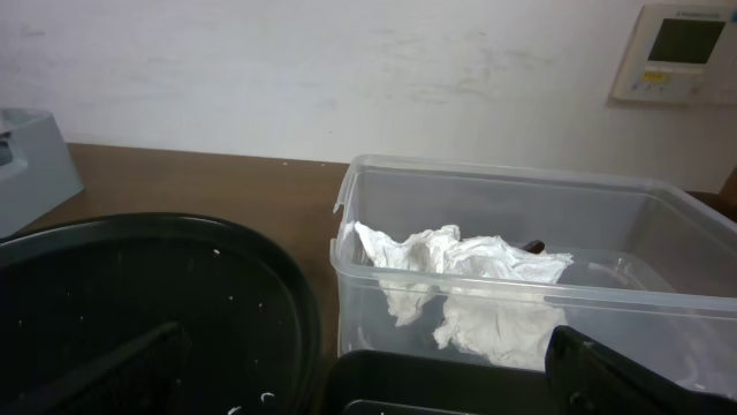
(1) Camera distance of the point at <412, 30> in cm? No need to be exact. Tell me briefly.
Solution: I'd say 52 centimeters.
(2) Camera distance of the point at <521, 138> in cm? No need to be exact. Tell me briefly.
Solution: I'd say 59 centimeters.
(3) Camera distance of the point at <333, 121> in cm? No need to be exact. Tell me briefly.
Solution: I'd say 60 centimeters.
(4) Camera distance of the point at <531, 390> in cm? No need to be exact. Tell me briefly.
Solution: I'd say 25 centimeters.
